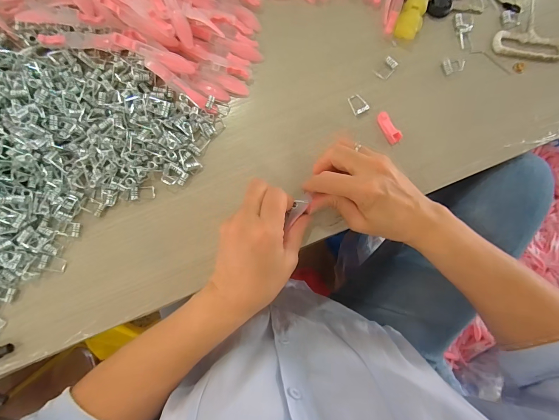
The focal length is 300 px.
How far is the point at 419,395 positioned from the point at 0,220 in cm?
38.1

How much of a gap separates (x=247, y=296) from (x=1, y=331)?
0.249 metres

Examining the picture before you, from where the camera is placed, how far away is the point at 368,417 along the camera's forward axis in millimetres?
209

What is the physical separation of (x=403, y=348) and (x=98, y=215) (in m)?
0.322

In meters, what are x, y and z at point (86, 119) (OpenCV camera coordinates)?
(-0.188, -0.087, 0.299)

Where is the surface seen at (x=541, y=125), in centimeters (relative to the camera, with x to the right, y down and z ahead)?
(29.0, -9.2, 34.2)

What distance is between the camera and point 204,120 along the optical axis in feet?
1.026

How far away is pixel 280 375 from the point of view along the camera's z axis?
0.255 meters

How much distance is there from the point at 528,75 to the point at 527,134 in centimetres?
6.9

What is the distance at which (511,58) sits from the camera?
351 mm

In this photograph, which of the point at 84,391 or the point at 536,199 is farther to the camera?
the point at 536,199

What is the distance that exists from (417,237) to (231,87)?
23.7 cm

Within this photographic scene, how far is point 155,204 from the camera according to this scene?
0.307 meters

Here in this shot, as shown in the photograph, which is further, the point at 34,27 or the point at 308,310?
the point at 308,310

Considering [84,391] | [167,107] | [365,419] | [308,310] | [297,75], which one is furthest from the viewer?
[308,310]

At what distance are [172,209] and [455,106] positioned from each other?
32.5 cm

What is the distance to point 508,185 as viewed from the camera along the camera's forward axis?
338 millimetres

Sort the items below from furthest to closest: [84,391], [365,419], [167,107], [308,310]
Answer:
[308,310] > [167,107] > [84,391] > [365,419]

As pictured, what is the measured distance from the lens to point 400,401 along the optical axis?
0.209m

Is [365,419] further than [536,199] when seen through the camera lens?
No

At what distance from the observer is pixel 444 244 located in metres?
0.271

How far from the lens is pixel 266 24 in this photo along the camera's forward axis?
33.5 cm

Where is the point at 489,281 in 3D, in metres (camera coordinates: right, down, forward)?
(0.184, 0.063, 0.262)
